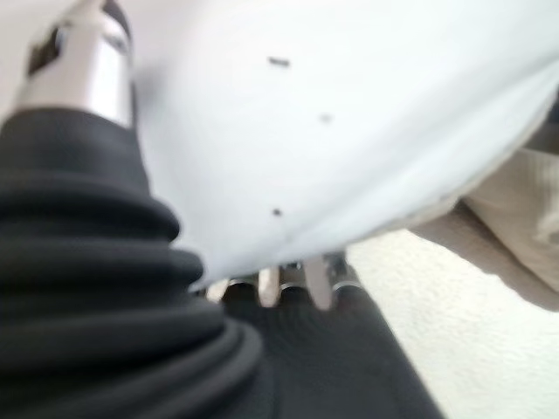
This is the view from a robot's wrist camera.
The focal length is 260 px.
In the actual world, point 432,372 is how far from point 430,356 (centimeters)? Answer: I get 1.9 cm.
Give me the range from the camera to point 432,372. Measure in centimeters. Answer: I'd estimate 32.3 cm.
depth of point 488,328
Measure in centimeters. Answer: I'd estimate 32.8 cm.
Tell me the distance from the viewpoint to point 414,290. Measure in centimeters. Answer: It's about 32.8 cm away.
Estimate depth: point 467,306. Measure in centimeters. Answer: Roughly 33.0 cm.
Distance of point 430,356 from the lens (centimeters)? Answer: 32.5 cm.
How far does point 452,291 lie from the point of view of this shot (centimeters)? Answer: The depth is 33.0 cm.
